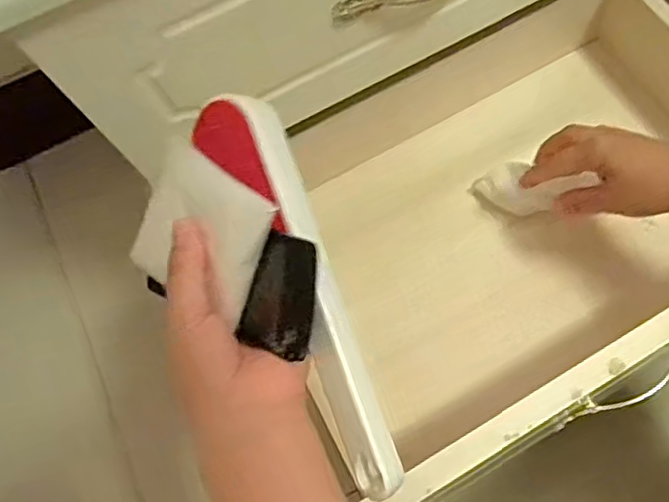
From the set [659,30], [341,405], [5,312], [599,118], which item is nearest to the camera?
[341,405]

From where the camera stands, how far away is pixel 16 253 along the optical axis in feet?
2.818

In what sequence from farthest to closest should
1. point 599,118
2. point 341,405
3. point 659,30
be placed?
point 599,118
point 659,30
point 341,405

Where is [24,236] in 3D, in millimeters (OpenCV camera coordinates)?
(-386, -18, 869)

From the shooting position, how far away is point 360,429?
358mm

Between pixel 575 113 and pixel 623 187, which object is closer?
pixel 623 187

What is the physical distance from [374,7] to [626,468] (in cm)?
51.0

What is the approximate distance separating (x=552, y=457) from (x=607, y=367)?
1.035ft

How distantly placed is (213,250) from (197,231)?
1.5 centimetres

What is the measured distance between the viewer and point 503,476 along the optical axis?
0.633 meters

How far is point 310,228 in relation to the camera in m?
0.396

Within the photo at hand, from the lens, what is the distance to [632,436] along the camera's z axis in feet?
1.974

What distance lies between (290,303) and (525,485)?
1.324ft

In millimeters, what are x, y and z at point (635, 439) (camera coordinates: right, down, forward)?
(312, 197, 600)

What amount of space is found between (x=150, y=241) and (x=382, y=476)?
0.651ft

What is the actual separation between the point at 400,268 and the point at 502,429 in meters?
0.208

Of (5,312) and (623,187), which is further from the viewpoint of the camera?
(5,312)

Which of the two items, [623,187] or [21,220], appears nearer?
[623,187]

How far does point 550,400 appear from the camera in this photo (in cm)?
35.5

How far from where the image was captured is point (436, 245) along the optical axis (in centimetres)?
54.0

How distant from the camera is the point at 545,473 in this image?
62.2 centimetres

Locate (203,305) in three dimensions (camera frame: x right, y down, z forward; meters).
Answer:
(-0.073, 0.032, 0.378)

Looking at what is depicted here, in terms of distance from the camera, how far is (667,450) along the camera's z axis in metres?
0.585
